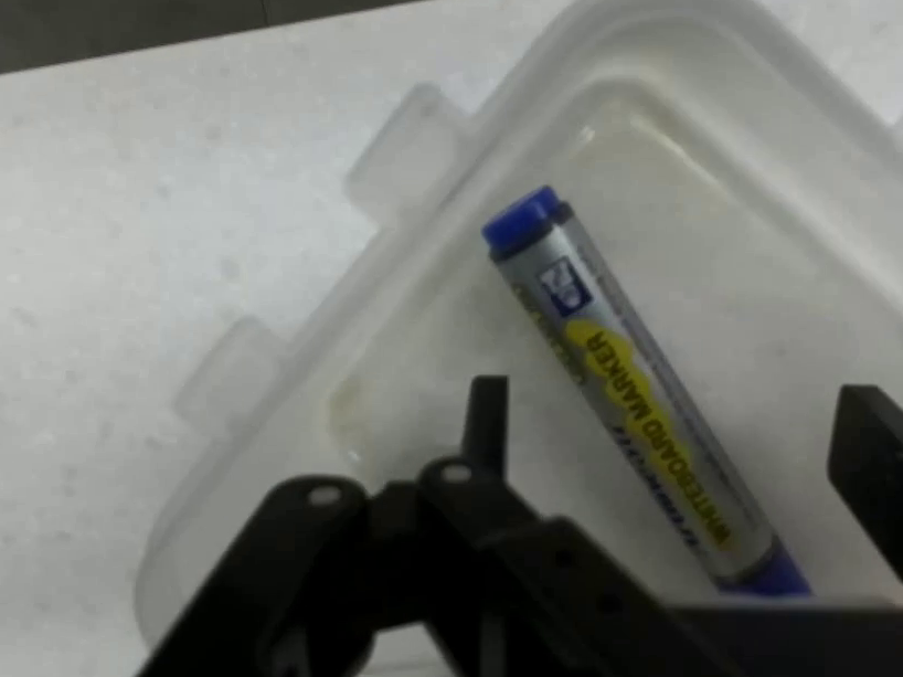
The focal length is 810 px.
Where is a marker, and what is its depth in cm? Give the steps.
Position in the image: (639, 395)
Edges: (608, 432), (682, 385)
Size in the image = sqrt((682 - 608)**2 + (432 - 385)**2) = 88 px
Physical size ~ 1.8 cm
Depth = focal length * physical size / size in the image = 810 * 1.8 / 88 = 16.6 cm
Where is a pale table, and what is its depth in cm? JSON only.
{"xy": [17, 264], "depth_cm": 18.2}
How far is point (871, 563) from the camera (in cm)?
19.5
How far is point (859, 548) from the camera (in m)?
0.19
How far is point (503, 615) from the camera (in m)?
0.10
